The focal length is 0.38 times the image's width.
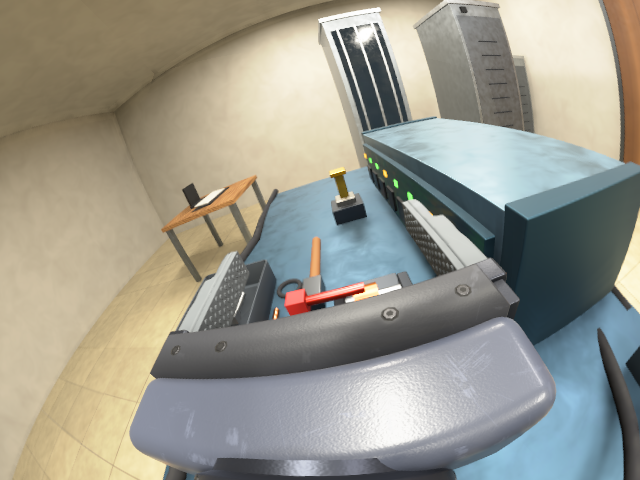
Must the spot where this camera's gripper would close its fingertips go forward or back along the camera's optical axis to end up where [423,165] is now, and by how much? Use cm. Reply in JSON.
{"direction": "forward", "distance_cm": 16.0}

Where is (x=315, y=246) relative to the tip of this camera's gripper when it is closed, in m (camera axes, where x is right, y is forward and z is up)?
(-0.011, 0.420, -0.015)

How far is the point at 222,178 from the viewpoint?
174.86 inches

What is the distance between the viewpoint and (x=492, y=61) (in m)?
1.415

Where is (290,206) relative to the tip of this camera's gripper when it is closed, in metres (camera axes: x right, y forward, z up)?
(-0.118, 0.815, 0.134)

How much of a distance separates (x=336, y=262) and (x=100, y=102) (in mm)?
5375

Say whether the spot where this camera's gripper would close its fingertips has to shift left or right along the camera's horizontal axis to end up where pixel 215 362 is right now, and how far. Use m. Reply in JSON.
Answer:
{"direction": "left", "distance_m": 0.030}

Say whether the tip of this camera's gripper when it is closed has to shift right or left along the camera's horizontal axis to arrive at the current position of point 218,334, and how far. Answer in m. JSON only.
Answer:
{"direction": "left", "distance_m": 0.033}

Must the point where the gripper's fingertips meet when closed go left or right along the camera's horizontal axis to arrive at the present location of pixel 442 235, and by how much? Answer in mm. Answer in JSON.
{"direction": "right", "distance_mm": 54}

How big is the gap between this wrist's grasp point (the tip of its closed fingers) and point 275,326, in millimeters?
93

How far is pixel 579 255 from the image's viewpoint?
145mm

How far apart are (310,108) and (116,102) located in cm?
407.8

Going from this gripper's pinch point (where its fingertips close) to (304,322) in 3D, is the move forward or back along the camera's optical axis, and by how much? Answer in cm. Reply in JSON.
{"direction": "back", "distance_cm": 9.0}

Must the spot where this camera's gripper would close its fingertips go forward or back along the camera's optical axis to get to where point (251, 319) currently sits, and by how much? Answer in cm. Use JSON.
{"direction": "forward", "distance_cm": 21.4}

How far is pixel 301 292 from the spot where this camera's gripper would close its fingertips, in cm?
21.5

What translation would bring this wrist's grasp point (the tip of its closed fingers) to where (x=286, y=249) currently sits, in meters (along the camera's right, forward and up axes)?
(-0.091, 0.505, -0.026)

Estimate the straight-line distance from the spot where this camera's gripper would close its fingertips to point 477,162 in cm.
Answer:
24.6

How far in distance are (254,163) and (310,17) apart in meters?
2.950

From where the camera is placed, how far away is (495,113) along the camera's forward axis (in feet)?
5.419

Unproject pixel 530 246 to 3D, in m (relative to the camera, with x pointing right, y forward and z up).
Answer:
(0.161, 0.139, -0.005)
